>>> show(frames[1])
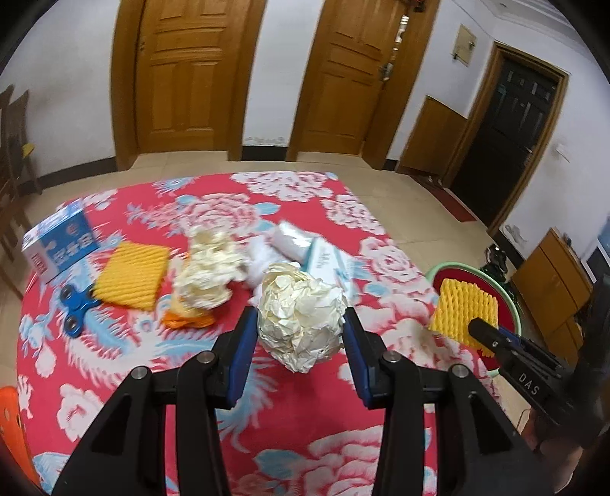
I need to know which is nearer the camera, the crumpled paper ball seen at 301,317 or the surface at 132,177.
The crumpled paper ball seen at 301,317
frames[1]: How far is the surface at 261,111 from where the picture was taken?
About 141 cm
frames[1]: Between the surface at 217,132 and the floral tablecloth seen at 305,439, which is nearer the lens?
The floral tablecloth seen at 305,439
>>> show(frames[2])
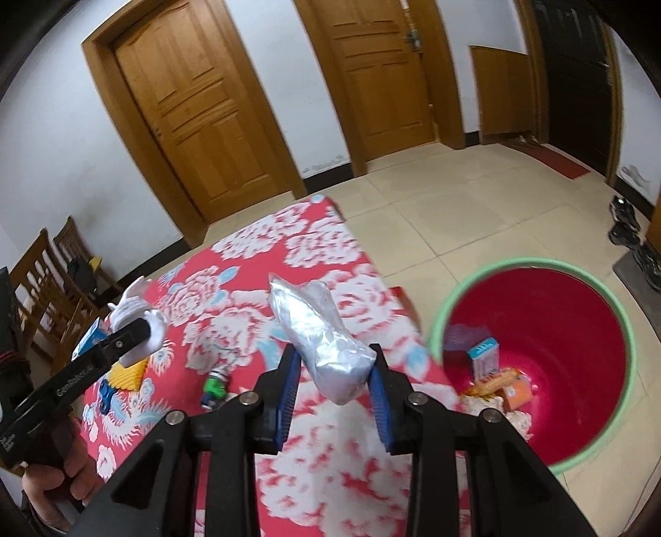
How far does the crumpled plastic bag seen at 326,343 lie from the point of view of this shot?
About 11 cm
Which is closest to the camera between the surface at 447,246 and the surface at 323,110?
The surface at 447,246
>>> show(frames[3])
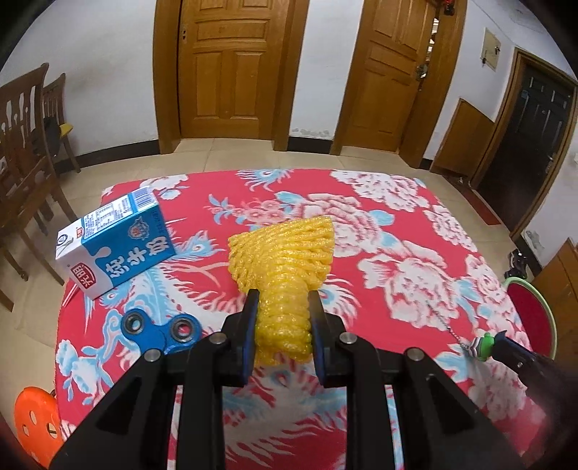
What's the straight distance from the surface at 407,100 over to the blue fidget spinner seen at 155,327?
About 239 cm
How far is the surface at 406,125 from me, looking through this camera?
About 181 cm
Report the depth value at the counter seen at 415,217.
About 30 cm
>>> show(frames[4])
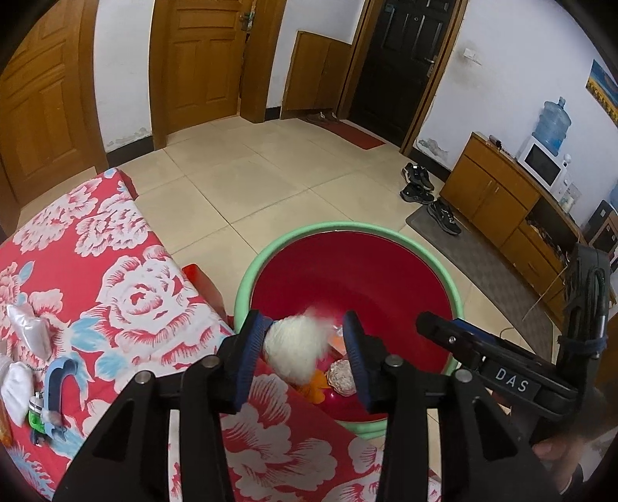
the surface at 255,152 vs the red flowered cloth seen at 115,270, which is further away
The surface at 255,152
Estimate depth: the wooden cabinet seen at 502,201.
About 109 cm
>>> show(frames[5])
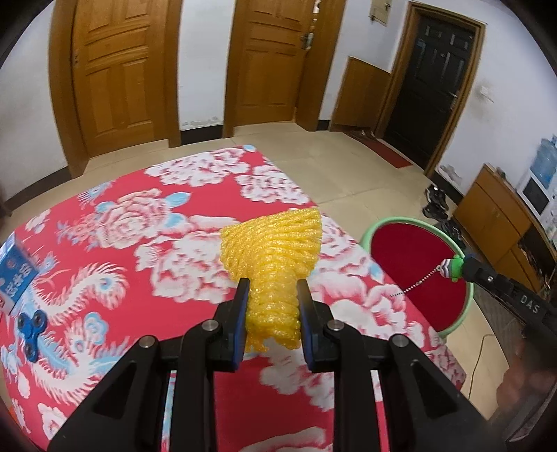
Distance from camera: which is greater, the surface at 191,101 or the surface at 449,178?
The surface at 449,178
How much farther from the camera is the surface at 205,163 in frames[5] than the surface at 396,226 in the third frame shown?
8 cm
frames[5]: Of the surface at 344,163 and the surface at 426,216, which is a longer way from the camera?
The surface at 344,163
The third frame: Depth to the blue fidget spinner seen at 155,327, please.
About 14 cm
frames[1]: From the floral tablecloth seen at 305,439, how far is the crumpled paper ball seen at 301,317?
About 13 cm
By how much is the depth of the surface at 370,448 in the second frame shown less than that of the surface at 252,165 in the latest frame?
21 cm
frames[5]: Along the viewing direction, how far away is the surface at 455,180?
About 158 cm
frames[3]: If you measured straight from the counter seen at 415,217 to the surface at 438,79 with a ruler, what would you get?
About 201 cm
